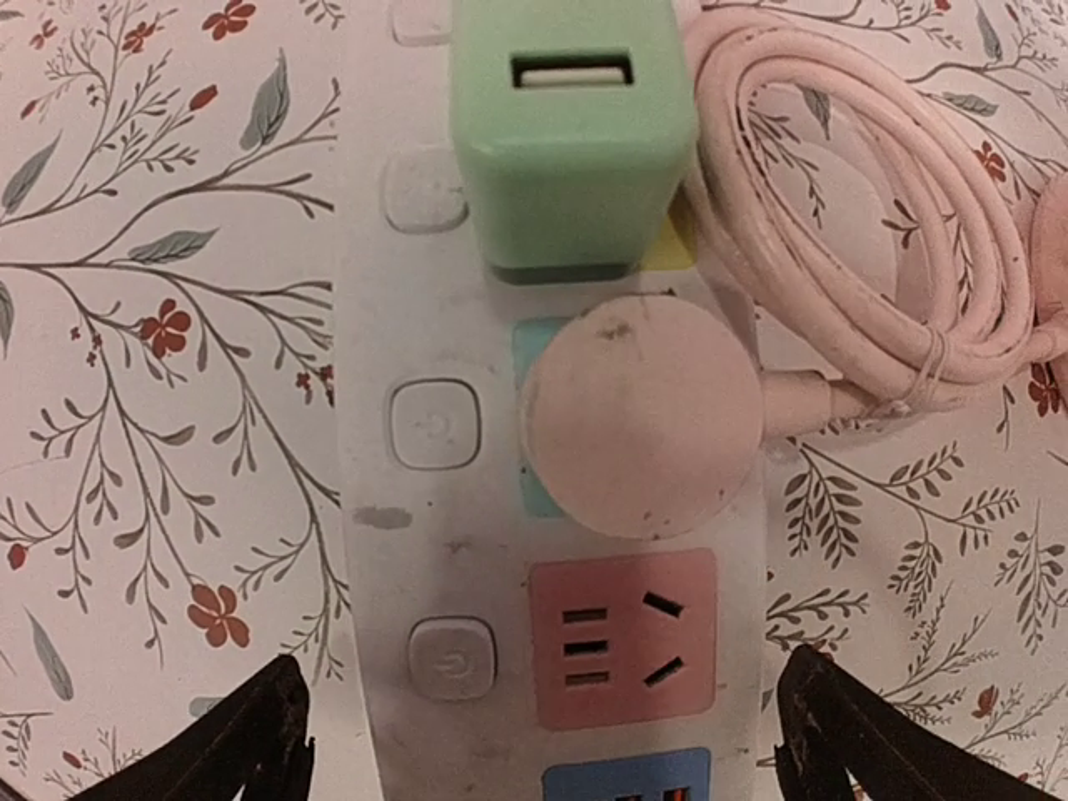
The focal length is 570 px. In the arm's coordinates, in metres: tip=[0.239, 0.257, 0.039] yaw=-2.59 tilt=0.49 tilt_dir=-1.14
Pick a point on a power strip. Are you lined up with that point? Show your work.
Power strip: pixel (551, 659)
Going straight down, the gripper lands at: (543, 691)
Offset right in the image ≈ 0.001 m
Offset up in the image ≈ 0.008 m
Image right, in the arm's axes = (cos(yaw), sin(yaw)) = (cos(-2.59), sin(-2.59)) = (-0.852, -0.524)
Image up, in the arm's axes = (-sin(yaw), cos(yaw)) = (0.524, -0.852)
Move = offset right × image right + offset up × image up = 0.001 × (-0.852, -0.524) + 0.008 × (0.524, -0.852) = (0.003, -0.007) m
Goal = tip + move = (0.239, 0.257) + (0.003, -0.007) = (0.242, 0.250) m
Distance to move = √(0.003² + (-0.007)²) = 0.008 m
Lined up (within 0.02 m)? 0.008 < 0.02, so yes
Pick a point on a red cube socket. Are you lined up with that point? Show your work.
Red cube socket: pixel (624, 624)
Going straight down, the gripper lands at: (543, 691)
Offset right in the image ≈ 0.014 m
Offset up in the image ≈ 0.014 m
Image right, in the arm's axes = (cos(yaw), sin(yaw)) = (cos(-2.59), sin(-2.59)) = (-0.852, -0.524)
Image up, in the arm's axes = (-sin(yaw), cos(yaw)) = (0.524, -0.852)
Move = offset right × image right + offset up × image up = 0.014 × (-0.852, -0.524) + 0.014 × (0.524, -0.852) = (-0.005, -0.019) m
Goal = tip + move = (0.239, 0.257) + (-0.005, -0.019) = (0.234, 0.238) m
Distance to move = √((-0.005)² + (-0.019)²) = 0.01965 m
Lined up (within 0.02 m)? 0.01965 < 0.02, so yes
